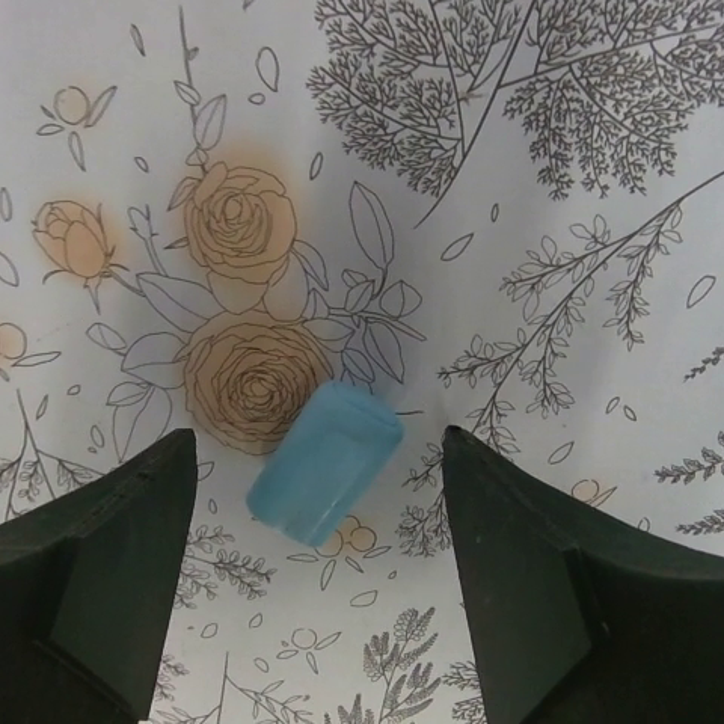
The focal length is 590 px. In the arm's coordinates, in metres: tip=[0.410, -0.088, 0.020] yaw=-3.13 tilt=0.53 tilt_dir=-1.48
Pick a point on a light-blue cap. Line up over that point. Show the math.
Light-blue cap: at (326, 457)
Where the gripper would land: (320, 444)
Offset right in the image ≈ 0.002 m
Offset up in the image ≈ 0.002 m
Image right, in the arm's axes = (cos(yaw), sin(yaw)) = (cos(-3.13), sin(-3.13)) = (-1.000, -0.012)
Image up, in the arm's axes = (-sin(yaw), cos(yaw)) = (0.012, -1.000)
Move = offset right * image right + offset up * image up = 0.002 * (-1.000, -0.012) + 0.002 * (0.012, -1.000) = (-0.002, -0.002) m
Target = tip + move = (0.410, -0.088) + (-0.002, -0.002) = (0.408, -0.090) m
Distance to move = sqrt((-0.002)^2 + (-0.002)^2) = 0.003 m
Lined up before moving (within 0.02 m)? 0.003 < 0.02, so yes
